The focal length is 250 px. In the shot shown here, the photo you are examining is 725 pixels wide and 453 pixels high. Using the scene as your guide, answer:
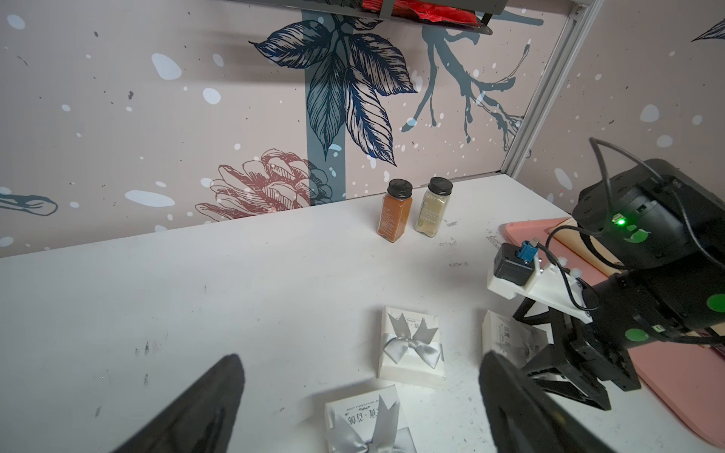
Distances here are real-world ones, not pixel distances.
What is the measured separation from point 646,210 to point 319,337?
34.5 centimetres

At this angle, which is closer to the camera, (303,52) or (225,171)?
(303,52)

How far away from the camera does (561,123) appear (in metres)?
0.688

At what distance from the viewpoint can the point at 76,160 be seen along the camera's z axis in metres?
0.369

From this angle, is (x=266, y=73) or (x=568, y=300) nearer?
(x=568, y=300)

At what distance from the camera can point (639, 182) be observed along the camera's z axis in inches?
8.05

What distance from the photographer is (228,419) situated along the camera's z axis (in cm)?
8.6

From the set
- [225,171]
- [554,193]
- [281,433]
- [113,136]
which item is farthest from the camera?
[554,193]

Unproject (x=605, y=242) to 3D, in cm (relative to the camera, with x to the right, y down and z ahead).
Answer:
(21.7, 1.7, 22.5)

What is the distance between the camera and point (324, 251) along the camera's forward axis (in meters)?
0.453

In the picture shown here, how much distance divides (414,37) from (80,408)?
683mm

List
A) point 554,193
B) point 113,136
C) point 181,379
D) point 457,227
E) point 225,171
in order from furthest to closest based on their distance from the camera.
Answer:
point 554,193
point 457,227
point 225,171
point 113,136
point 181,379

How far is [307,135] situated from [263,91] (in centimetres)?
10.5

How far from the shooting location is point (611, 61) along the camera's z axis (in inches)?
22.69

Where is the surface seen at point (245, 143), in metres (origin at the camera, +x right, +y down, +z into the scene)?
(-0.210, -0.132, 0.462)

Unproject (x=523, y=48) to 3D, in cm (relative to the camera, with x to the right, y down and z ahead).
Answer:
(39.3, -39.2, 61.5)

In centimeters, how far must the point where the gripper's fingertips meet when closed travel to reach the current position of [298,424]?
23.2

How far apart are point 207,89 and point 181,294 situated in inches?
11.49

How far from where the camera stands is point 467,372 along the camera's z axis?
0.322m

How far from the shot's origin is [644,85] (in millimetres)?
537

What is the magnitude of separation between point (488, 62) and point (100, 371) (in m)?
0.836

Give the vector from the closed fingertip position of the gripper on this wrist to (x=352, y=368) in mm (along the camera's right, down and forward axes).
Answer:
(-10, 117, 215)

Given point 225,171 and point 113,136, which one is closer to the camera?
point 113,136

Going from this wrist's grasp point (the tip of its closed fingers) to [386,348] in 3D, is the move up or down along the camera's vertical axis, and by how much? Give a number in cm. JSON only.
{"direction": "down", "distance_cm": 8.6}

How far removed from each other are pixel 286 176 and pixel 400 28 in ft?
1.120

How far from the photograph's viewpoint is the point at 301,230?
1.611ft

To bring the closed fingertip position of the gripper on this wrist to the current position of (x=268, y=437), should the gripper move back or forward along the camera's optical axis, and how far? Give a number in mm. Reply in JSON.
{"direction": "forward", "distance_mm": 158}
